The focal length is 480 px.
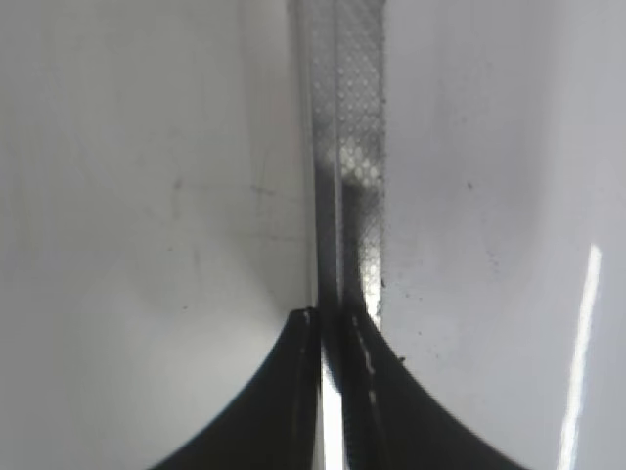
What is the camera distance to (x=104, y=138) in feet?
0.345

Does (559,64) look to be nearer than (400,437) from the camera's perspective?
No

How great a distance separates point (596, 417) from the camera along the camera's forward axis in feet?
0.450

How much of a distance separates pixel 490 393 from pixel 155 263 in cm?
9.4

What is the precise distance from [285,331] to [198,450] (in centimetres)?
4.1

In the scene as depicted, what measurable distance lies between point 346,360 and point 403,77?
0.059 metres

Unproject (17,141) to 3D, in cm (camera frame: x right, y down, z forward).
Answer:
(-6.4, -1.7, 10.4)

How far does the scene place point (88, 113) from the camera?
0.103 m

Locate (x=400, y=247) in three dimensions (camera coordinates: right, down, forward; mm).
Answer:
(21, 7, 114)

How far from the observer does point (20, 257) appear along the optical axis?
11.3cm

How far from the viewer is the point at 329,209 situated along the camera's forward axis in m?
0.108

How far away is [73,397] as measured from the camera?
0.126 m

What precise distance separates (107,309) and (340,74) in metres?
0.077

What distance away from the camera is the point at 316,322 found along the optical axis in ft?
0.361

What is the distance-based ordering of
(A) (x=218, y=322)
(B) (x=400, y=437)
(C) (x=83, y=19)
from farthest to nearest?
(A) (x=218, y=322)
(C) (x=83, y=19)
(B) (x=400, y=437)

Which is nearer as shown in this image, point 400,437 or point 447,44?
point 400,437

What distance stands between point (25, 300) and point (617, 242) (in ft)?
0.474

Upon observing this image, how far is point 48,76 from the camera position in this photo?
10.1 centimetres

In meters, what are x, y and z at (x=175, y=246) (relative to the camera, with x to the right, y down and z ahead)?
(-0.032, 0.006, 0.111)

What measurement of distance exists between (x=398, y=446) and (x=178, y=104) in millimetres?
78

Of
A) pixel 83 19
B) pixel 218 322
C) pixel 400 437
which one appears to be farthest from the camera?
pixel 218 322

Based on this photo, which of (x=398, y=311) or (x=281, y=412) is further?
(x=398, y=311)

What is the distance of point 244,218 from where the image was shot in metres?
0.111
